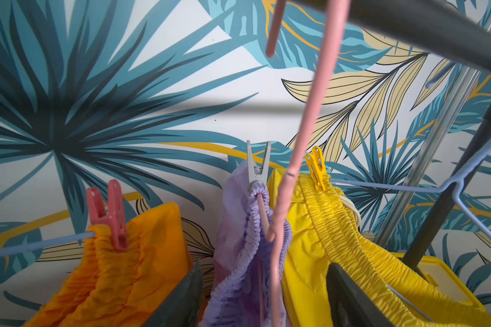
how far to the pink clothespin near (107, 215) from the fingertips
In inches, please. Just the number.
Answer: 5.0
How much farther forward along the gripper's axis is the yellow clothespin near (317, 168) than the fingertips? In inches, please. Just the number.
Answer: 6.2
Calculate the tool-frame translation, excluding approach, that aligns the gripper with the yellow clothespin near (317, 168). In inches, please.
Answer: right by 2.7 / down by 1.1
